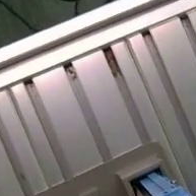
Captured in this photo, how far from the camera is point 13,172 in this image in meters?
0.374

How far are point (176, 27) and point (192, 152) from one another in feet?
0.395

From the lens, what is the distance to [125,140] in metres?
0.377

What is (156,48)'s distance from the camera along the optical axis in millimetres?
388

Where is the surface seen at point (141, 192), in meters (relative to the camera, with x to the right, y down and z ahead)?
(0.034, 0.073, 0.308)

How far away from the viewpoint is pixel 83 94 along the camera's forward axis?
38.5 centimetres

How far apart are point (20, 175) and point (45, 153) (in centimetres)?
3.1

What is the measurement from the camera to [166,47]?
1.267 ft

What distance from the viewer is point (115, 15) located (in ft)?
1.263

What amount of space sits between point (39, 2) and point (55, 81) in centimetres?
90.6

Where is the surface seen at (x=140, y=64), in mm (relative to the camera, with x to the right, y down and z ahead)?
(41, -32, 384)

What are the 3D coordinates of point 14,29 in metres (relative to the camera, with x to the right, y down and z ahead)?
(-0.249, -0.203, 1.225)

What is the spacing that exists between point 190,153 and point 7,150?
172 millimetres

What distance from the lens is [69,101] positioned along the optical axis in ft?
1.247

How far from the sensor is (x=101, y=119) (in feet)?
1.244

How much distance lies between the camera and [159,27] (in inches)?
15.25

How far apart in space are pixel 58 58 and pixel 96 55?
3.5 centimetres

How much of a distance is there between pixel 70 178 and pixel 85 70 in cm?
10.2
